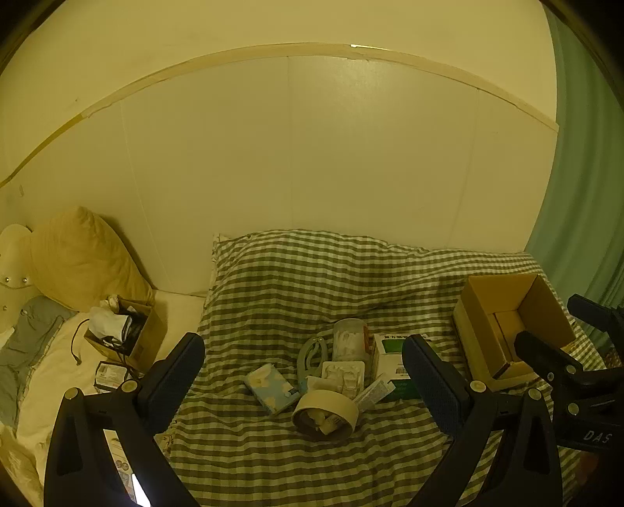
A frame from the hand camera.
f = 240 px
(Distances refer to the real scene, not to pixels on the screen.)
The point at 187,94 lies at a distance from the point at 309,457 of about 60.4 centimeters.
Measured from the camera, the closer of the point at 353,100 and the point at 423,246 is the point at 353,100.
Ranking the point at 420,199 and the point at 309,457 by depth, the farther comes out as the point at 420,199.
Along the camera's viewing axis, the point at 277,158 is 41.7 centimeters out.
